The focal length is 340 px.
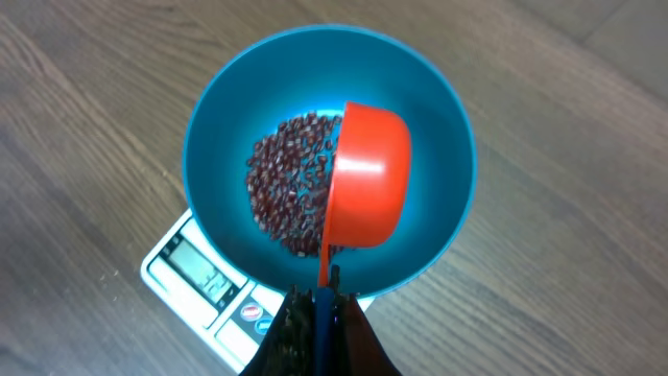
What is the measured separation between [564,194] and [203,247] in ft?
1.013

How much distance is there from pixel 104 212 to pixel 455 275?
29.6 cm

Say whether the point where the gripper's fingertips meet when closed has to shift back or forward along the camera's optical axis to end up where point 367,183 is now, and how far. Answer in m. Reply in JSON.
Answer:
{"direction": "forward", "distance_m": 0.030}

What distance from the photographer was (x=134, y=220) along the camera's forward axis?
0.280m

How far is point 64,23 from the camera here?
1.084 feet

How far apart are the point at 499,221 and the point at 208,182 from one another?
0.237m

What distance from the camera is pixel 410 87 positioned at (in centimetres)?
22.8

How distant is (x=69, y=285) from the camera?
0.872ft

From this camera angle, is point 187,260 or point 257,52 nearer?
point 257,52

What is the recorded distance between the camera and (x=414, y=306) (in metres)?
0.269

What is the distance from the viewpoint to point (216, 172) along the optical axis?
0.222 meters

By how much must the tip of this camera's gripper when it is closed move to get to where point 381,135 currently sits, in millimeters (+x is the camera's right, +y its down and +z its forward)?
(20, -55, 36)

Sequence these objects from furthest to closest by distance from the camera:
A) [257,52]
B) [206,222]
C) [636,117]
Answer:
[636,117], [257,52], [206,222]

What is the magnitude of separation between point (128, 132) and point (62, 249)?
110 mm

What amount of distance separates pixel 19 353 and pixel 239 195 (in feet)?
0.677

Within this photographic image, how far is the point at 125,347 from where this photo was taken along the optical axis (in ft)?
0.837

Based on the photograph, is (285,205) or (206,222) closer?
(206,222)

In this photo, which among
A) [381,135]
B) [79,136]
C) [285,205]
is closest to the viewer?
[381,135]

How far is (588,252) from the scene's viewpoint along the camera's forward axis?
285 millimetres

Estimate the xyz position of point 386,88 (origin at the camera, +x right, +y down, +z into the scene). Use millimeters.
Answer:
(40, -70, 242)

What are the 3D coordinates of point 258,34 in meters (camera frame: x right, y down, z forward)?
(-0.072, -0.150, 0.334)

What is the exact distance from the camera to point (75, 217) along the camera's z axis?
0.280m

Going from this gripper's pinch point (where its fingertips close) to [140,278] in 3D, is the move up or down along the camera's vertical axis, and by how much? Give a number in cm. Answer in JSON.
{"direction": "down", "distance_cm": 3.8}

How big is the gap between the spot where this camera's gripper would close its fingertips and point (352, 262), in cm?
13.9

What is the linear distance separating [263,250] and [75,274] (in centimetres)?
16.7

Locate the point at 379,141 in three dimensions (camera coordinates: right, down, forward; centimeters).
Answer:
(1.8, -1.7, 12.9)
